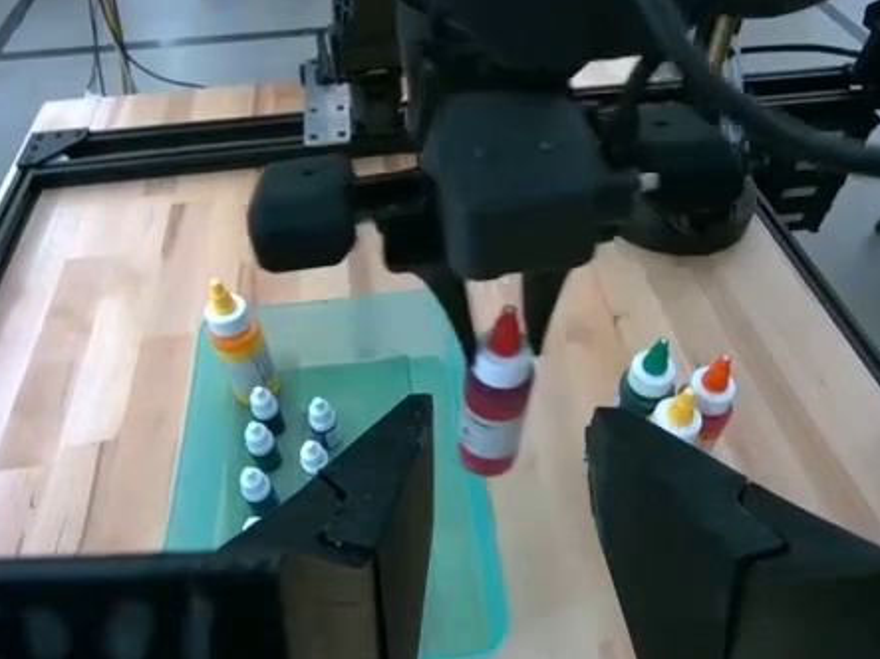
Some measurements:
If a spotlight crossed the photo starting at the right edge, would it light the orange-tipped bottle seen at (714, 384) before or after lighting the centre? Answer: before
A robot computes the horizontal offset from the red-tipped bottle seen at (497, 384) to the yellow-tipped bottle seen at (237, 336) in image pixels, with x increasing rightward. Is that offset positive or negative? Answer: negative
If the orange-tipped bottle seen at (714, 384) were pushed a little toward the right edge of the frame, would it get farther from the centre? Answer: yes
